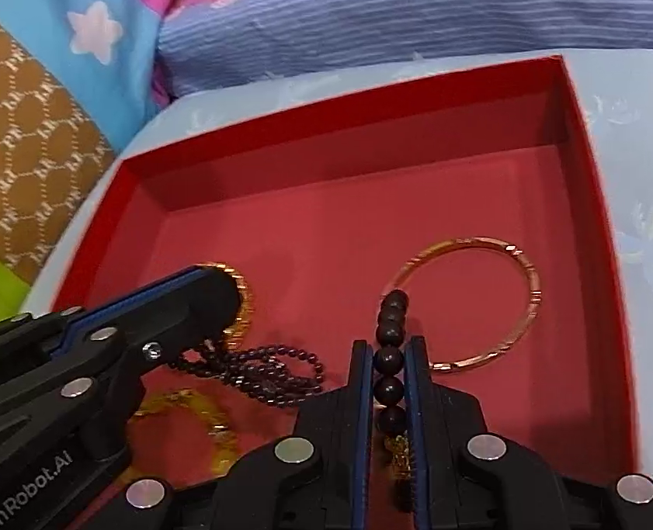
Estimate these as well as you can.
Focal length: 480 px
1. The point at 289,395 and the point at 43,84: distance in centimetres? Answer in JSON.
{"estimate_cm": 32.7}
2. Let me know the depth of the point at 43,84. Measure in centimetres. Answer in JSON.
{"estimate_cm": 32.5}
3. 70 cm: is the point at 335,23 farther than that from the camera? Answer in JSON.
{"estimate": false}
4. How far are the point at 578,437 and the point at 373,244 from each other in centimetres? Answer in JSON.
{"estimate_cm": 11.6}
